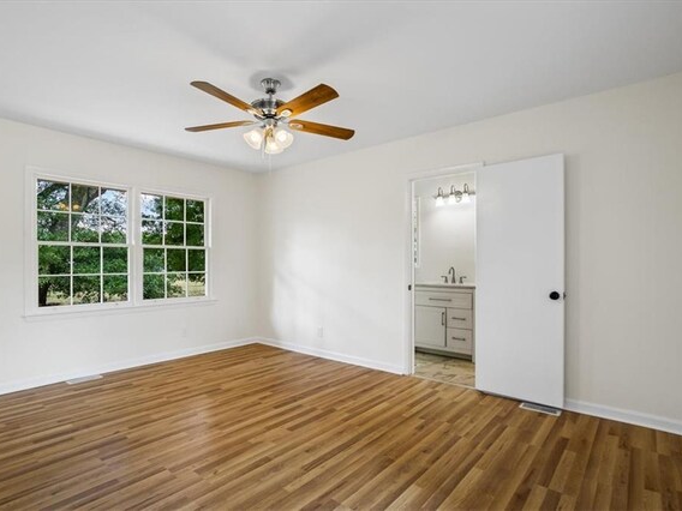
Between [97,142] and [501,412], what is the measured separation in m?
4.94

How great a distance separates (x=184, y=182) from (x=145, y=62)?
2.61m

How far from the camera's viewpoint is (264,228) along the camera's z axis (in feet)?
19.5

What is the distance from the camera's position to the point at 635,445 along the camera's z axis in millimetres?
2606

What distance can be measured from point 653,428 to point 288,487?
268 centimetres

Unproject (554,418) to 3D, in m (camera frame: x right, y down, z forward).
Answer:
(1.69, 1.29, 3.07)

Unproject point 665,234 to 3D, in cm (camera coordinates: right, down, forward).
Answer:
(238, -15, 284)

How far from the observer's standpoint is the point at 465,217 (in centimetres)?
547

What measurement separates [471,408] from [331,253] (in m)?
2.50

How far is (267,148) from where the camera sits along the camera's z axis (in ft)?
9.81

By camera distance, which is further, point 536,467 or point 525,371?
point 525,371

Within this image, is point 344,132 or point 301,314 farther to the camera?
point 301,314

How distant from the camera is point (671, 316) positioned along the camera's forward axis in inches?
111

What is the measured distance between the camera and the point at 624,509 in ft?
6.41

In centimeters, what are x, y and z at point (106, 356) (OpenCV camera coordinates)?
(-266, 115, 436)

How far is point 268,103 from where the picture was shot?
298 cm

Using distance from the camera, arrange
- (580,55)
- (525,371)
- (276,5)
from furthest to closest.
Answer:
(525,371), (580,55), (276,5)

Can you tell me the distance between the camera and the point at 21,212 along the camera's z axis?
3814 mm

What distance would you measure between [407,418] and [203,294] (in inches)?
137

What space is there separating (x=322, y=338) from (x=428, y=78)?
3.42 meters

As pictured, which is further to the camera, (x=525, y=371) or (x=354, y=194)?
(x=354, y=194)

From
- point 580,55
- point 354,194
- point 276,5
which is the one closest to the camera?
point 276,5

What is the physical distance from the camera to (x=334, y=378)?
13.6 ft
